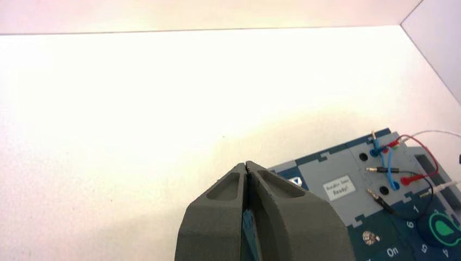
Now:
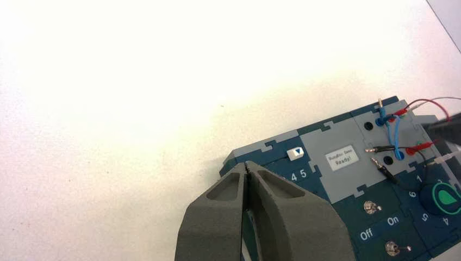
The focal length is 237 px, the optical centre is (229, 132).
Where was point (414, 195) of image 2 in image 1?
[412, 226]
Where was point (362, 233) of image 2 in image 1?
out of view
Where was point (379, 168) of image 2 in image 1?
[376, 198]
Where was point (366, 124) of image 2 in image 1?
[360, 155]
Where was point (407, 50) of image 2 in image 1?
[397, 85]
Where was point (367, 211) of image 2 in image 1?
[366, 242]
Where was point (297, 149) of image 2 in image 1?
[295, 179]
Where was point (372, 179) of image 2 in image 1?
[369, 209]
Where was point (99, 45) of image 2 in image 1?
[110, 79]
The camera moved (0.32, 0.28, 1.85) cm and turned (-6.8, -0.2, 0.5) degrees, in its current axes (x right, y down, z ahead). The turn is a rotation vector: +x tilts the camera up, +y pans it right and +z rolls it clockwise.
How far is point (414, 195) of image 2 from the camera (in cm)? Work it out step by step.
Match in image 1: (412, 226)
Lens distortion: small
Without the rotation = (412, 226) rotated by (6.8, 0.2, -0.5) degrees = (407, 193)
Shift in x = 407 - 414 = -7 px, too small to triangulate
Depth ≈ 32.9 cm
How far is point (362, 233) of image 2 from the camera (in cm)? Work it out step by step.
Match in image 1: out of view, so can't triangulate
Depth ≈ 29.8 cm
